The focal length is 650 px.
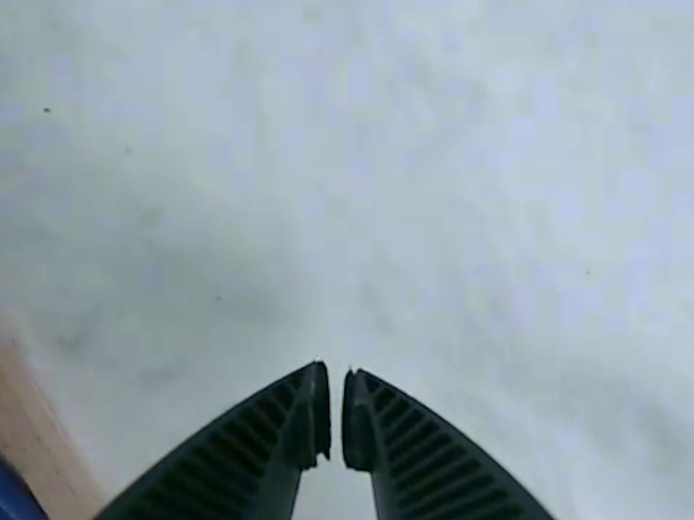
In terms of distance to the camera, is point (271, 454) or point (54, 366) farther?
point (54, 366)

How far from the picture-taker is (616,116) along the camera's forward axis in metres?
0.150

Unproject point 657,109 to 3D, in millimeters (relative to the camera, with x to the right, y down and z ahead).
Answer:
(69, -34, 149)

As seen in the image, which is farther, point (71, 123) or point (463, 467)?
point (71, 123)

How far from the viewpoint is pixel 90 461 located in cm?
17.5

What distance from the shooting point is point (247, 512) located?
0.301 ft

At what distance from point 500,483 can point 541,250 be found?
7.7cm

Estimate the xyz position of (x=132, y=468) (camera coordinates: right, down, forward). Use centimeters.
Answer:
(-5.8, 5.6, 17.6)

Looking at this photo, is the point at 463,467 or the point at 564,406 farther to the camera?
the point at 564,406

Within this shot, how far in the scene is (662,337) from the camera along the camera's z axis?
6.46 inches

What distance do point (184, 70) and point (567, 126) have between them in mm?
88

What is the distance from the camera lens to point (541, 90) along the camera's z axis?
14.9 centimetres

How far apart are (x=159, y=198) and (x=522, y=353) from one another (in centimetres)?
9.8

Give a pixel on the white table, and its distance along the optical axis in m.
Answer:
(492, 156), 0.154 m

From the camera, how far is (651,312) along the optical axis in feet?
0.533

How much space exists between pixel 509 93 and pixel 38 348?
0.430 feet

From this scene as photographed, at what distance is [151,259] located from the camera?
163 millimetres

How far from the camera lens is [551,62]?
147 millimetres
